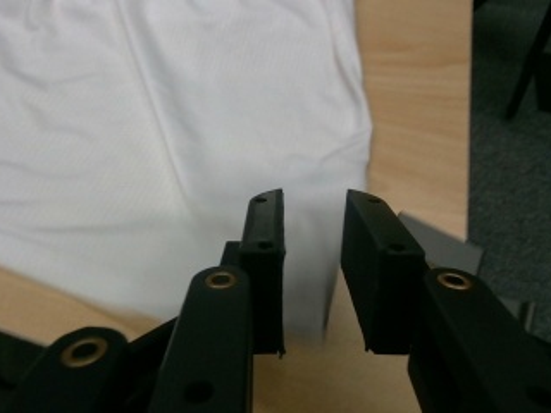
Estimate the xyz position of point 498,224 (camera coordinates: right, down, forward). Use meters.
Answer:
(0.575, 0.047, 0.958)

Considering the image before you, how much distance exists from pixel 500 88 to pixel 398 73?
1.217 m

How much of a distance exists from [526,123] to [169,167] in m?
1.280

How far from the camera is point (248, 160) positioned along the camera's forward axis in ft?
0.686

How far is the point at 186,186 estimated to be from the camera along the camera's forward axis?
199 mm

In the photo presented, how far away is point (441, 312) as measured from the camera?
6.2 centimetres

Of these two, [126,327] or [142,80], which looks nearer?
[126,327]

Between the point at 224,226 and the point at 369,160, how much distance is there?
3.53 inches

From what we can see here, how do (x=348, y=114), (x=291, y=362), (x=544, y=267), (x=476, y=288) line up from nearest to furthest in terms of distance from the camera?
(x=476, y=288), (x=291, y=362), (x=348, y=114), (x=544, y=267)

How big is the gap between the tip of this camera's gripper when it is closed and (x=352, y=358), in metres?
0.080

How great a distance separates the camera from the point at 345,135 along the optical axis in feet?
0.727

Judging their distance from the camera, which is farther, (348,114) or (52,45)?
(52,45)

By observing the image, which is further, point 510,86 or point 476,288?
point 510,86

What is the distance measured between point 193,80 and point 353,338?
18.1 centimetres

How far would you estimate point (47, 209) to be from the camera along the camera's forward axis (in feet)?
0.627

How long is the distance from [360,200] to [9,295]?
0.546 ft

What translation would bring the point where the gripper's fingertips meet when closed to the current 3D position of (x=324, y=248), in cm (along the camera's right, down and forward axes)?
(1.5, 1.4, 7.0)

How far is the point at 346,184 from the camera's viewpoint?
0.662ft

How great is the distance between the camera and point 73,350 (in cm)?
5.8

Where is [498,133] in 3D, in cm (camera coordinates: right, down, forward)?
(67.4, -22.1, 112.2)

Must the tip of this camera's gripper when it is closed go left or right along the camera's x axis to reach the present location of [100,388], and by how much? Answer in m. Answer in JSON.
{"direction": "left", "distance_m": 0.033}

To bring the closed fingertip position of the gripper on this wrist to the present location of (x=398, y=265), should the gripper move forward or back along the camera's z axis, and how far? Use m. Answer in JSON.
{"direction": "back", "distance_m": 0.038}

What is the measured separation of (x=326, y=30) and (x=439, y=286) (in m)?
0.250

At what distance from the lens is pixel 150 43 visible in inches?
10.18

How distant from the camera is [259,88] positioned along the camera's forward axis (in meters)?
0.238

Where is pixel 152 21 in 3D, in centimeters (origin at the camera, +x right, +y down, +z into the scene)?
(-9.1, -13.7, 27.6)

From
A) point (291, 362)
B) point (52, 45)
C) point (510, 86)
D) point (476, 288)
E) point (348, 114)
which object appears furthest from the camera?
point (510, 86)
